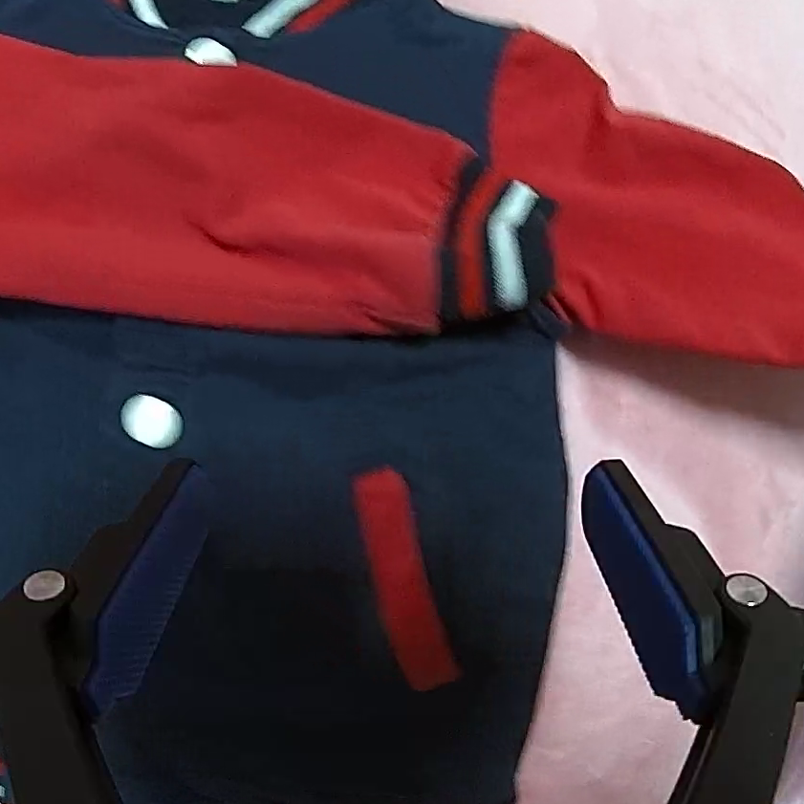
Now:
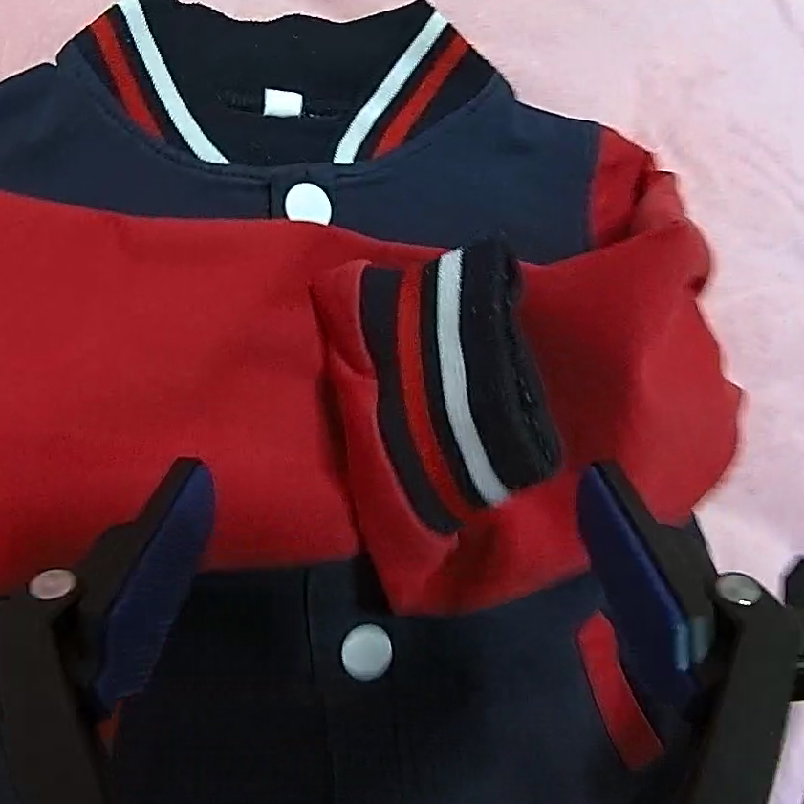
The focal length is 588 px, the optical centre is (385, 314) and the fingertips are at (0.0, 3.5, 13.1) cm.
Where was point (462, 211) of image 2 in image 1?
[360, 82]
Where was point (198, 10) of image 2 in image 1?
out of view
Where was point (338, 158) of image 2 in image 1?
[252, 30]
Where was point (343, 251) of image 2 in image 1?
[224, 86]
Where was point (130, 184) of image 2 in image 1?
[86, 35]
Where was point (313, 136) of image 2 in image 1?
[236, 12]
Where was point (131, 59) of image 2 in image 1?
out of view
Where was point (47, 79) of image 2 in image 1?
out of view
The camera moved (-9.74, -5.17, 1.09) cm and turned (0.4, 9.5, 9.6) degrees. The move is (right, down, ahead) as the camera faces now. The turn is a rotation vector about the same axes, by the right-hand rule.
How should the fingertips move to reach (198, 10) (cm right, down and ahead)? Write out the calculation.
Match in image 1: out of view, so can't triangulate
Depth by eye ≈ 19.7 cm
Right of the camera ≈ -7.2 cm
Down from the camera ≈ -11.8 cm
From the fingertips = (right, down, depth) - fingertips = (-7.2, -11.8, 19.7) - (0.0, 3.5, 13.1) = (-7.2, -15.3, 6.6) cm
Would the fingertips close on that exact spot? no
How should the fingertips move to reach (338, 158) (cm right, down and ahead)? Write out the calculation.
Match in image 1: (252, 30)
Lens distortion: too large to triangulate
Depth by eye ≈ 20.5 cm
Right of the camera ≈ -1.7 cm
Down from the camera ≈ -5.6 cm
From the fingertips = (right, down, depth) - fingertips = (-1.7, -5.6, 20.5) - (0.0, 3.5, 13.1) = (-1.7, -9.1, 7.4) cm
Would the fingertips close on that exact spot? no
